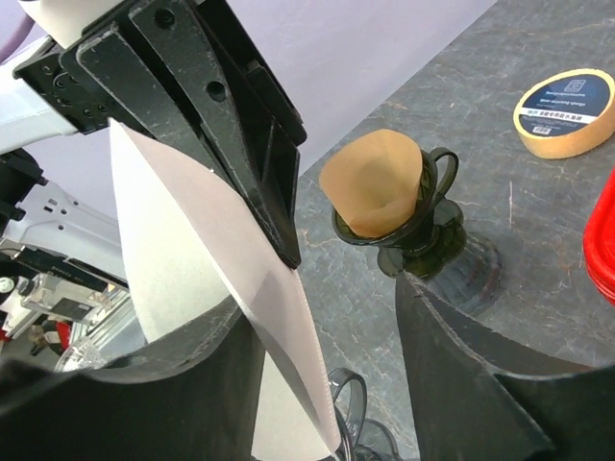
which one closer to camera, point (196, 430) or point (462, 84)?
[a] point (196, 430)
[b] point (462, 84)
Answer: a
Could you estimate how far point (489, 22) is from the camera?
[a] 68.7 centimeters
[b] 104.5 centimeters
[c] 45.2 centimeters
[d] 29.7 centimeters
Answer: a
camera to point (386, 245) distance pls
[a] 24.6 centimeters
[b] 35.3 centimeters
Answer: b
Could you tell me how far apart point (365, 28) and point (251, 255) really are?
[a] 38.1 centimeters
[b] 72.5 centimeters
Answer: b
Depth-wise, how much farther is point (365, 28) than point (251, 255)?
[a] 173.7 centimeters
[b] 102.5 centimeters
[c] 35.7 centimeters
[d] 60.5 centimeters
Answer: d
